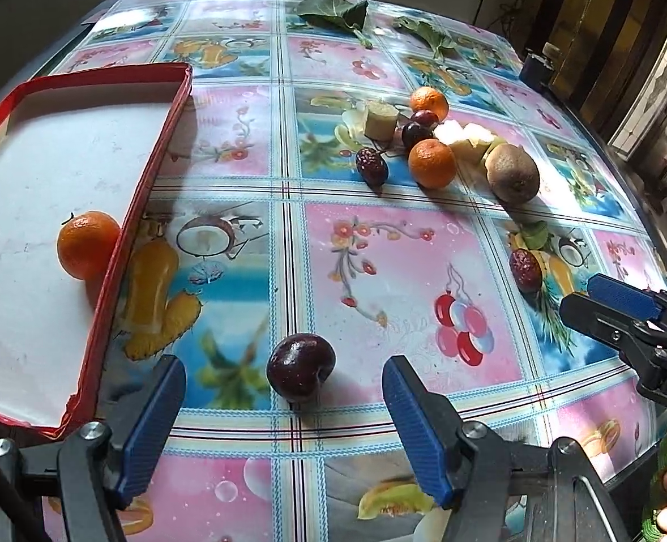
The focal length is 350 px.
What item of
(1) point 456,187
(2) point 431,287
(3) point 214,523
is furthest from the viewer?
(1) point 456,187

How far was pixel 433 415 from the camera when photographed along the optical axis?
0.083 m

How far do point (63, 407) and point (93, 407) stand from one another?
22 mm

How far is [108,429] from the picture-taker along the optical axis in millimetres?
64

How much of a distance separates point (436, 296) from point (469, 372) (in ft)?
0.161

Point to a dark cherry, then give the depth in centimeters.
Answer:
(301, 375), 13.7 centimeters

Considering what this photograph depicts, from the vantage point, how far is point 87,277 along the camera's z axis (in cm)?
14.1

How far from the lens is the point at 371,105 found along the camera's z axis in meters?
0.257

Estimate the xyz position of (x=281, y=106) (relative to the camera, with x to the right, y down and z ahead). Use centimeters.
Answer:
(-4.2, -14.2, 27.4)

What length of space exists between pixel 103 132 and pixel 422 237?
25.7 centimetres

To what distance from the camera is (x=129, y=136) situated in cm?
22.2

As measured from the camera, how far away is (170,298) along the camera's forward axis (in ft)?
0.542

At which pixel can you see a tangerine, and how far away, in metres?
(88,244), 0.135 metres

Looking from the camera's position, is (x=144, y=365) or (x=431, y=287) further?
(x=431, y=287)

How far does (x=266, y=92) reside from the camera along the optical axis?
28.4 centimetres

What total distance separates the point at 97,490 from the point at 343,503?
0.365ft

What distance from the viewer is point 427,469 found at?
0.075 meters

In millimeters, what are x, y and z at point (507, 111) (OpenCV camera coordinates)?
(230, -200, 376)

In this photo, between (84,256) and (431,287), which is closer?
(84,256)

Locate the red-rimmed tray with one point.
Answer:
(152,157)
